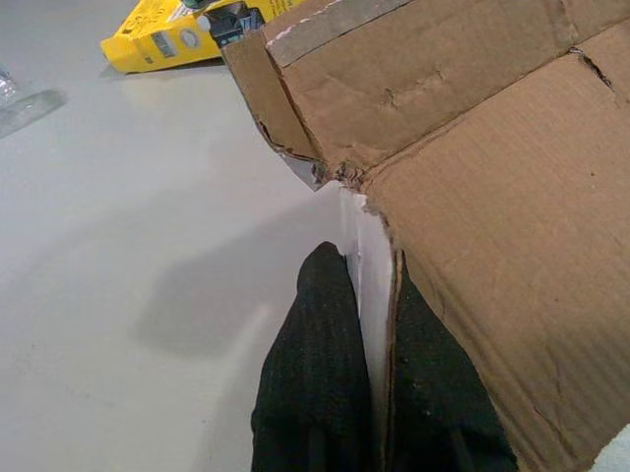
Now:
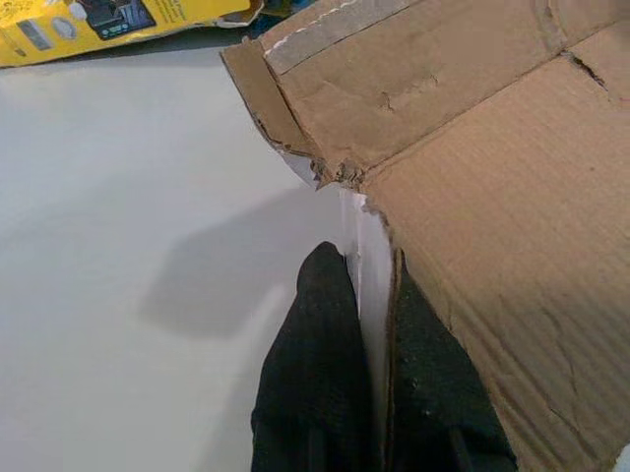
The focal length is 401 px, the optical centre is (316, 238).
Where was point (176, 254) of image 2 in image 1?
[302, 247]
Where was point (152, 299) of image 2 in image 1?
[282, 287]
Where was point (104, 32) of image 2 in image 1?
[223, 42]
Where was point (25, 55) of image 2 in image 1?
[152, 62]
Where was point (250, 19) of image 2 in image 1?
hidden
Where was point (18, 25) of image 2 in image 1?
[151, 35]
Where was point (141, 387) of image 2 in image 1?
hidden
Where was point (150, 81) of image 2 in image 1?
hidden
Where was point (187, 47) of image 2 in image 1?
hidden
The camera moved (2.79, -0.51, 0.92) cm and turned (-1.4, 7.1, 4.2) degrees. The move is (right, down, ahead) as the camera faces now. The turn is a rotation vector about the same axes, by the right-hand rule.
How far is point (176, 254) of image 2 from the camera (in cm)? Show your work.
In image 1: (302, 247)
Lens distortion: small
Without the rotation = (302, 247) rotated by (1.4, -7.1, -4.2) degrees = (252, 240)
Parallax in x = 252 − 176 = 76 px
Pixels from centre = 252 − 316 = -64 px
Depth = (focal length × move right − pixels from centre × move ahead) / parallax = (401 × 2.79 − (-64) × 0.92) / 76 = (1118.79 − (-58.88)) / 76 = 1177.67 / 76 = 15.5 cm
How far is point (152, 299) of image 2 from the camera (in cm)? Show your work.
In image 1: (282, 287)
Lens distortion: small
Without the rotation = (282, 287) rotated by (1.4, -7.1, -4.2) degrees = (235, 282)
Parallax in x = 235 − 152 = 83 px
Pixels from centre = 235 − 316 = -81 px
Depth = (focal length × move right − pixels from centre × move ahead) / parallax = (401 × 2.79 − (-81) × 0.92) / 83 = (1118.79 − (-74.52)) / 83 = 1193.31 / 83 = 14.4 cm
